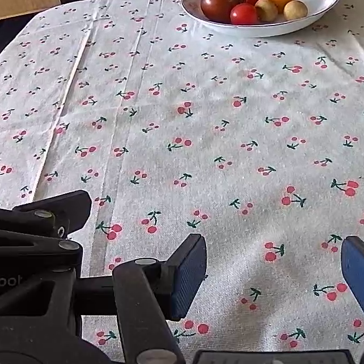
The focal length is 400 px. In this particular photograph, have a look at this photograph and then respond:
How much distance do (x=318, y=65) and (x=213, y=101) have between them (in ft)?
0.350

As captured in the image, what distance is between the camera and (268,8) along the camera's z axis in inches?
14.98

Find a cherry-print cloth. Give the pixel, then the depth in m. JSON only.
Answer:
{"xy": [274, 119], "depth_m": 0.305}

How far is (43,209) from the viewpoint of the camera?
0.504ft

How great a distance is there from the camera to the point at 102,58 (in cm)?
41.4

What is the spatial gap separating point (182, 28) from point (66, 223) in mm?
329

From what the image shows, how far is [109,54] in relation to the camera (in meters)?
0.418

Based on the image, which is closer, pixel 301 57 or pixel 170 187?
pixel 170 187

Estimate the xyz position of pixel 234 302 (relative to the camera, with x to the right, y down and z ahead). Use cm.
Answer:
(2.7, 6.7, 21.0)

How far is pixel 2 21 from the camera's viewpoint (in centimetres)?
80.9

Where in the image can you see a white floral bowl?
(320,7)

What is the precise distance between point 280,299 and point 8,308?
162 millimetres

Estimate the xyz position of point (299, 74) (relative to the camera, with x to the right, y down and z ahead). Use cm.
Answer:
(10.5, -9.8, 33.8)

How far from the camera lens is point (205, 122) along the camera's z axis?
1.043 feet

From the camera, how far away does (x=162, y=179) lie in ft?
0.935

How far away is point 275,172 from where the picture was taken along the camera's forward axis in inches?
10.51

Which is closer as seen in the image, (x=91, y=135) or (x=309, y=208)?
(x=309, y=208)

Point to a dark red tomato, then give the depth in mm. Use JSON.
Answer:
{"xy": [219, 2], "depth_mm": 389}

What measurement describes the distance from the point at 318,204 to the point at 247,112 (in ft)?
0.361
